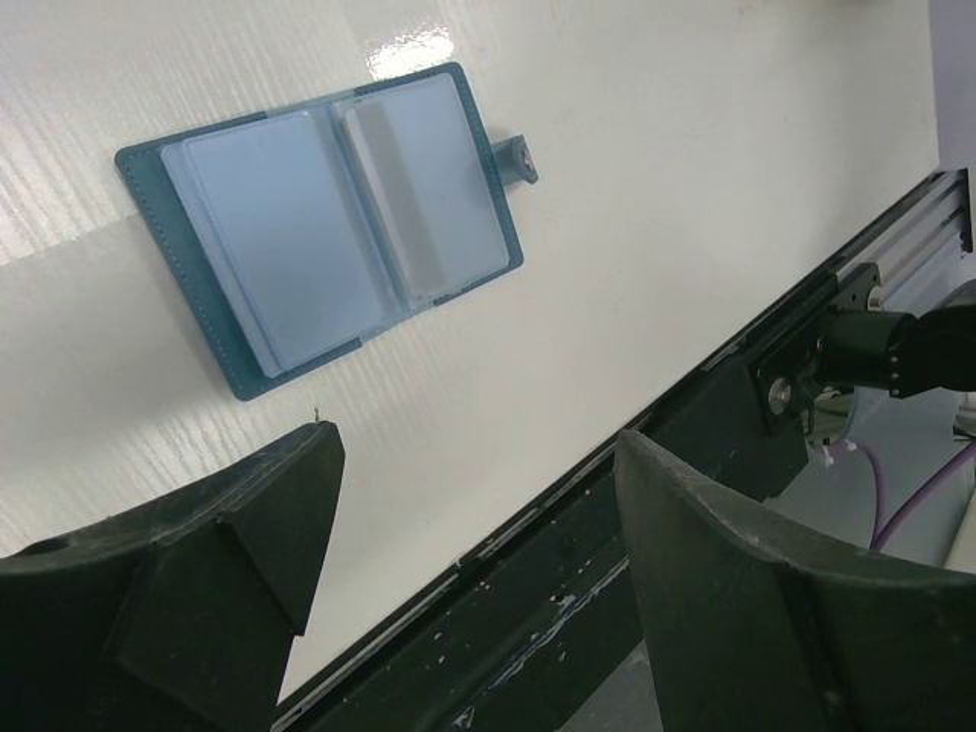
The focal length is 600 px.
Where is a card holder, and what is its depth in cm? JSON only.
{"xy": [337, 214], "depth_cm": 25.4}
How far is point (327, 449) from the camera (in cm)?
13.8
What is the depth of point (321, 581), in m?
0.279
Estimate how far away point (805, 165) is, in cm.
46.3
